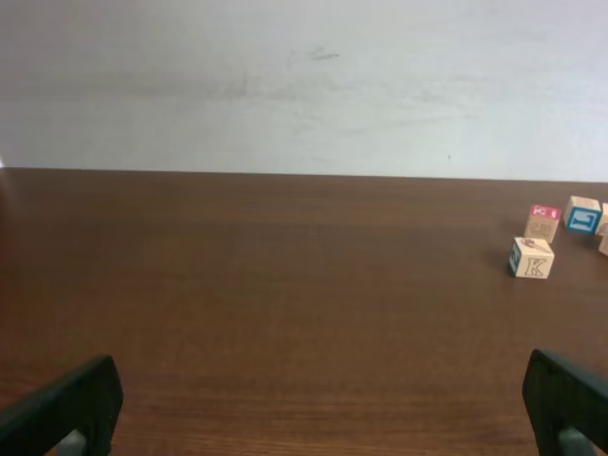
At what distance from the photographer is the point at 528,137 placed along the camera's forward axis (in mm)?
570

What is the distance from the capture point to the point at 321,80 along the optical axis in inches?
22.15

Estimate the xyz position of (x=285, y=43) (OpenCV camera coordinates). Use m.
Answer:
(-0.024, -0.244, 0.545)

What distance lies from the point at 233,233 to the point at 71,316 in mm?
183

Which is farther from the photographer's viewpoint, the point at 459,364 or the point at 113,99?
the point at 113,99

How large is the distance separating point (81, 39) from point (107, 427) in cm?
62.7

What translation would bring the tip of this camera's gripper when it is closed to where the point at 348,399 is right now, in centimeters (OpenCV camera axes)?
(2.8, 8.7, 19.2)

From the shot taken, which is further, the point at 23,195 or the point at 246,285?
the point at 23,195

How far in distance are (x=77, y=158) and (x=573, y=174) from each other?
76.4 cm

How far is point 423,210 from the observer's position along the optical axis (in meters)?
0.527

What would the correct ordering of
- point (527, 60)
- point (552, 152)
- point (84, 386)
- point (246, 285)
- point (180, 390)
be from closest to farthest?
1. point (84, 386)
2. point (180, 390)
3. point (246, 285)
4. point (527, 60)
5. point (552, 152)

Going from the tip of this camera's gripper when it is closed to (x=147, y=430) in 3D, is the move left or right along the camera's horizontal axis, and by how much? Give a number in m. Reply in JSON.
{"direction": "left", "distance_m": 0.106}

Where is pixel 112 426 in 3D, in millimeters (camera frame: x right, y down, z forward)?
(-43, 45, 94)

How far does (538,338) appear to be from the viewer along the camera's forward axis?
0.329m

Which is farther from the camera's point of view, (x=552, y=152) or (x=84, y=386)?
(x=552, y=152)

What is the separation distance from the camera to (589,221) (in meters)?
0.459

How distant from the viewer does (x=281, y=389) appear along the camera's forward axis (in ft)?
0.973

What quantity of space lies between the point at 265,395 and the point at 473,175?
468mm

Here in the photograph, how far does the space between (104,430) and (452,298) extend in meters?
0.339

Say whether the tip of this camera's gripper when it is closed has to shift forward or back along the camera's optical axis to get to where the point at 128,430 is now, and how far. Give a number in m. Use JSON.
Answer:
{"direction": "forward", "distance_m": 0.177}

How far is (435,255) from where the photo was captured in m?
0.439

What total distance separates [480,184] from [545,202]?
9.0 cm

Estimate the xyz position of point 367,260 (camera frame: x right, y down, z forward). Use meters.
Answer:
(0.068, 0.034, 0.433)

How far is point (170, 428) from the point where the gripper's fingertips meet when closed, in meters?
0.222

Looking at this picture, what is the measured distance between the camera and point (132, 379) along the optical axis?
308 mm

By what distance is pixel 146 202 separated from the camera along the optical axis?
0.565 m

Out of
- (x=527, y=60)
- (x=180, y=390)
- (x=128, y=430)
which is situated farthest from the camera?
(x=527, y=60)
